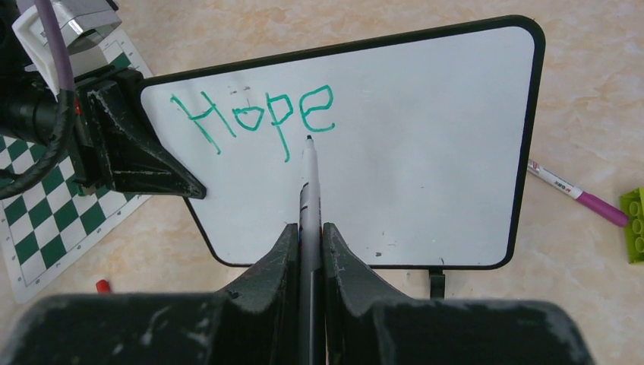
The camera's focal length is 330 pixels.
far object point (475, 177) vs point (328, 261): point (475, 177)
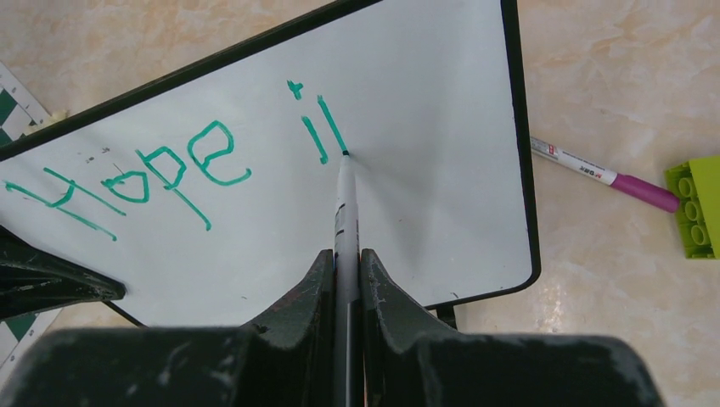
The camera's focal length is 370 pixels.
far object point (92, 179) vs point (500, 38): point (92, 179)
